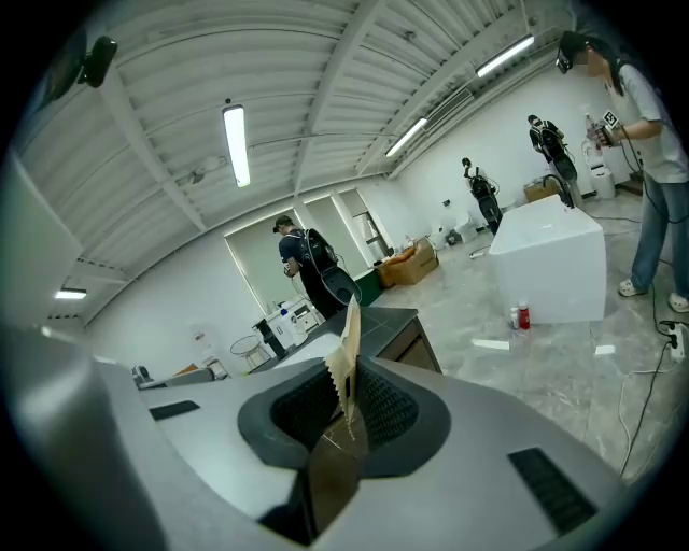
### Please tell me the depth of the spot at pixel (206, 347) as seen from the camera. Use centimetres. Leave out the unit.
217.7

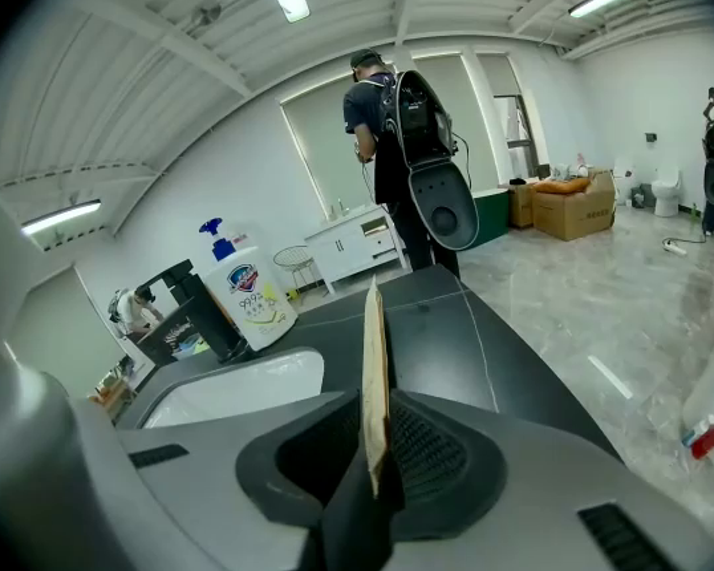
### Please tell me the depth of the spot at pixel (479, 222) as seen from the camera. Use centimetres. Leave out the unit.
199.2

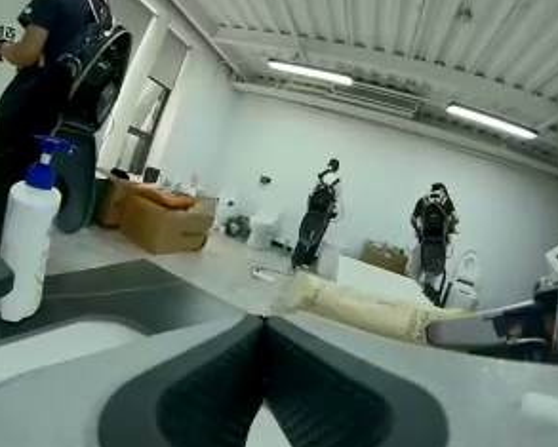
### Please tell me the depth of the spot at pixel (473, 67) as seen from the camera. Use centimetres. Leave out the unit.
264.4

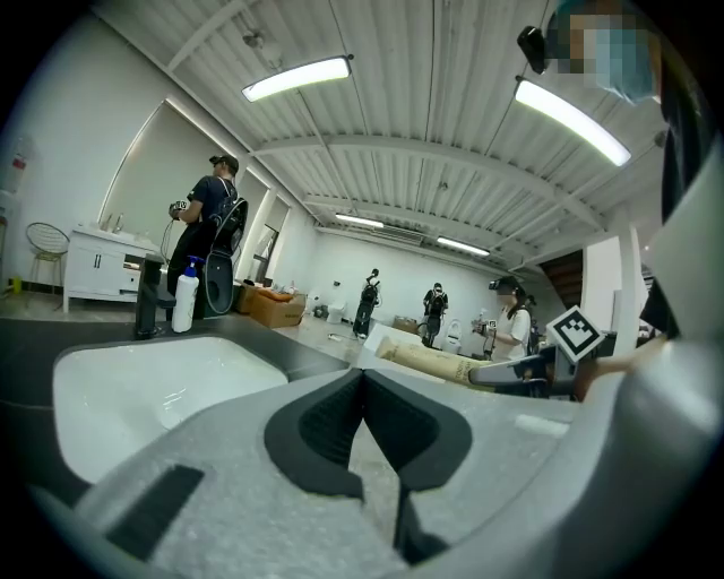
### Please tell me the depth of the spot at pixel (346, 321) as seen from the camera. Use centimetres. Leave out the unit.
476.4

